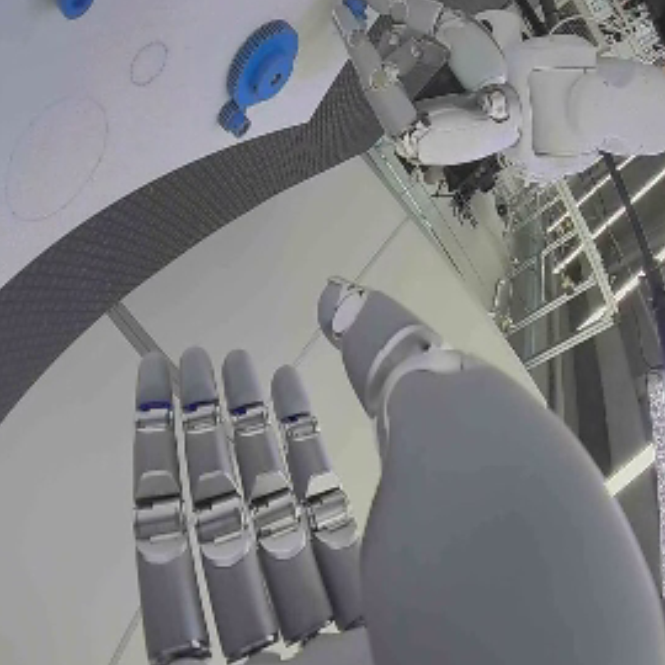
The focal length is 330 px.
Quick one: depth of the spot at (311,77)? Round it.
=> 13 in
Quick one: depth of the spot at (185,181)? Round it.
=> 11 in
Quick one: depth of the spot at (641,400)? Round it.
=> 62 in
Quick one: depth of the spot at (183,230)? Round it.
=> 14 in
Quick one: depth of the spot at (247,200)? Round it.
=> 18 in
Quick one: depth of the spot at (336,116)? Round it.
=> 18 in
